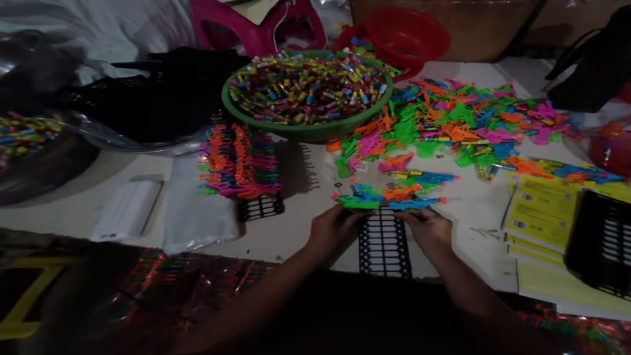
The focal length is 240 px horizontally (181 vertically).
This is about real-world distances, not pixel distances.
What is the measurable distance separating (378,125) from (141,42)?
0.660m

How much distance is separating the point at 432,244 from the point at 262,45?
705 millimetres

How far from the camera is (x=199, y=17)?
0.646 m

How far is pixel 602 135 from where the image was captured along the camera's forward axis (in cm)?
39.7

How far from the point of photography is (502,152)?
460mm

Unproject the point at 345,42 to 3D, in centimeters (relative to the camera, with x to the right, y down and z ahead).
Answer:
(8.3, -49.6, 62.2)

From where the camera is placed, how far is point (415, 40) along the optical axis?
0.591 metres

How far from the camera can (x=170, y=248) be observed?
1.582 ft

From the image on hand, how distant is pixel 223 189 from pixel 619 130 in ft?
2.559

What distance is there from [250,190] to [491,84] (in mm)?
757

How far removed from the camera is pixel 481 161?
465 millimetres

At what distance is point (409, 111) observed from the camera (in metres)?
0.500

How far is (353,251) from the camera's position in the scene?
42.6 centimetres

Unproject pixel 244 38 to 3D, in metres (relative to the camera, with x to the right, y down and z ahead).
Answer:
(-0.172, -0.457, 0.595)

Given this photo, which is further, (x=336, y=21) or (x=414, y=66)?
(x=336, y=21)

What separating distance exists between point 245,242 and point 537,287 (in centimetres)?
49.6

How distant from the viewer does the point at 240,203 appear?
0.502m

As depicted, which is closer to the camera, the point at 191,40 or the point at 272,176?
the point at 272,176

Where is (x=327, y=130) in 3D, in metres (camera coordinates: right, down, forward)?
(0.025, -0.122, 0.461)

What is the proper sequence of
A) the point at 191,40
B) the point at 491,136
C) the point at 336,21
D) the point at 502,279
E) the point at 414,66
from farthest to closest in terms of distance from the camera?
the point at 336,21 > the point at 191,40 > the point at 414,66 > the point at 491,136 > the point at 502,279

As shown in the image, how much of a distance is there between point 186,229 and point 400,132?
49.1 centimetres

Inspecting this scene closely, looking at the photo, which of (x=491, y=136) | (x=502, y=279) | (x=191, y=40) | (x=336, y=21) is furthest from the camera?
(x=336, y=21)

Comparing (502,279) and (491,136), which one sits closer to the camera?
(502,279)
